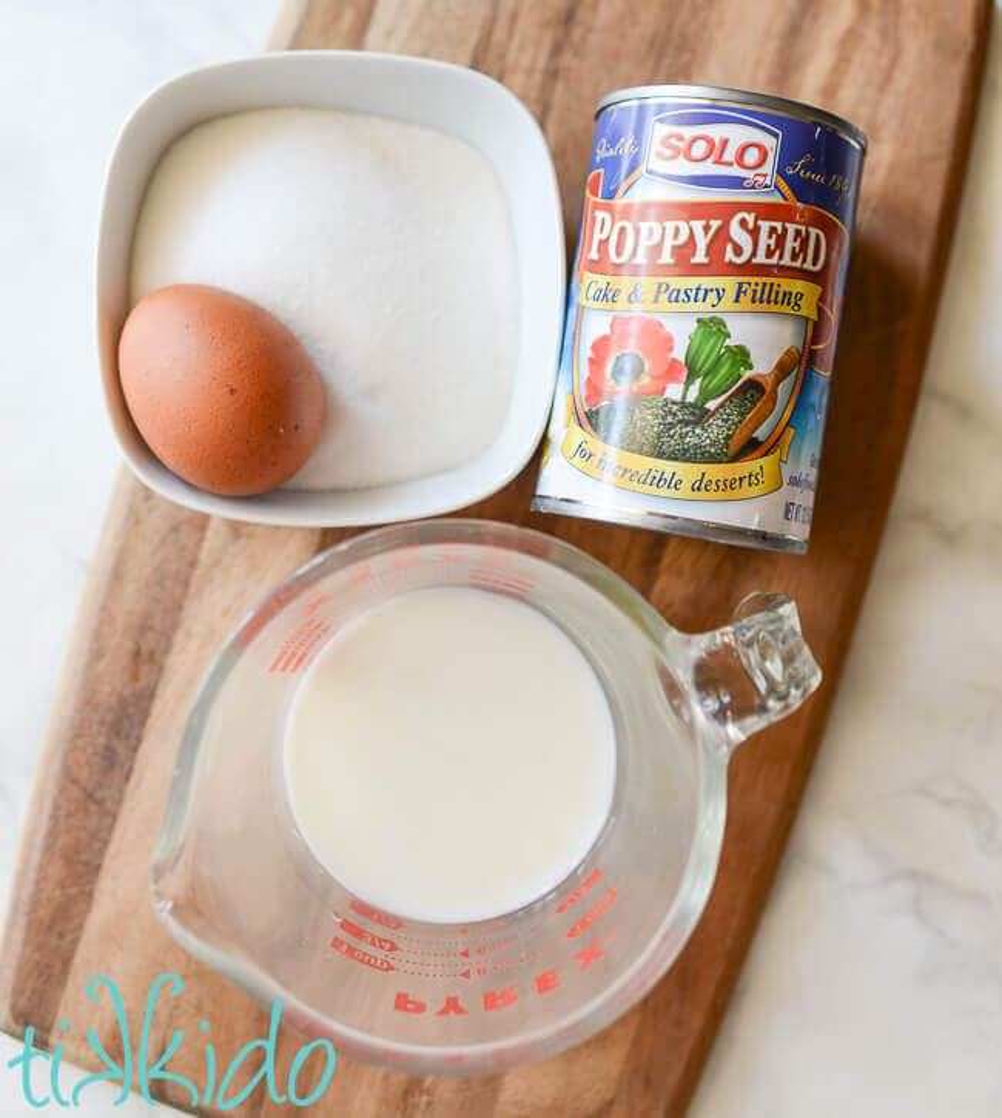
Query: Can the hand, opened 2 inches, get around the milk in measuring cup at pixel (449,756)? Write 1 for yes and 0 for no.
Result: 0
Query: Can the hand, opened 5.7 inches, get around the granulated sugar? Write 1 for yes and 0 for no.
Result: 1
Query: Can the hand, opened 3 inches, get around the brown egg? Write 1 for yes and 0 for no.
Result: 1
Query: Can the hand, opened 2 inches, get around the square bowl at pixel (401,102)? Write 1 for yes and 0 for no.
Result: 0
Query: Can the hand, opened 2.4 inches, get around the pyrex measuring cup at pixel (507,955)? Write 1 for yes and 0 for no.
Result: 0
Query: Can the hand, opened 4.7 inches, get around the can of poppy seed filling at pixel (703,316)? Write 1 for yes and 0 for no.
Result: 1
